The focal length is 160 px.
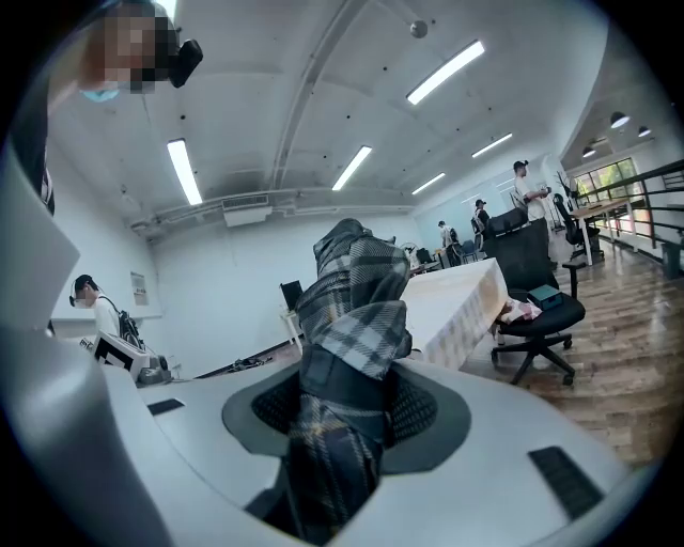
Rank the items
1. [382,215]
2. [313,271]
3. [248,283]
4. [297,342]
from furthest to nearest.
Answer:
[382,215], [313,271], [248,283], [297,342]

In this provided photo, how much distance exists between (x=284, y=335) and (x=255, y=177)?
3.236 m

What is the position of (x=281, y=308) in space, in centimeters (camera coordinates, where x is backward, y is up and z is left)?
(-324.6, -71.8, 139.3)

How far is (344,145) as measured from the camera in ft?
9.065

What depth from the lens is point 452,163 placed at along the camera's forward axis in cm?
372.3

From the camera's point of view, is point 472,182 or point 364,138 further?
point 472,182

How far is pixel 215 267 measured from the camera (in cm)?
272.4

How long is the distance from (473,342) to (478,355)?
3.271 feet

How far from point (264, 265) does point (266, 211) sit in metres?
1.123

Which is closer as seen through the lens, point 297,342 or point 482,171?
point 297,342

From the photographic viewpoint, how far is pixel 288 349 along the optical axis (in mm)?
2914

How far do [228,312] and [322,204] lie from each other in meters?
3.163

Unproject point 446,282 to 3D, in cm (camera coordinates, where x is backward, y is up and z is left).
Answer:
(-99.5, -5.6, -66.4)

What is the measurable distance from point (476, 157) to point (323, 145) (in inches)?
159.83

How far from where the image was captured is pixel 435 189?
445.1 centimetres

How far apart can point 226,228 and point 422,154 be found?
515.4 cm

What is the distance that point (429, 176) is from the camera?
4.657m

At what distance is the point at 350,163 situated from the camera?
2392 mm

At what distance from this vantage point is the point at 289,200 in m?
3.144

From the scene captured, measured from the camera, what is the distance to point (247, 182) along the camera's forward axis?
2.595 m

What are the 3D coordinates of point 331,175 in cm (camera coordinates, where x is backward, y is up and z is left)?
(-359.9, 241.2, 38.6)

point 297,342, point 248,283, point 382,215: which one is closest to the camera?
point 297,342

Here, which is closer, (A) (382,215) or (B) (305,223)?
(B) (305,223)
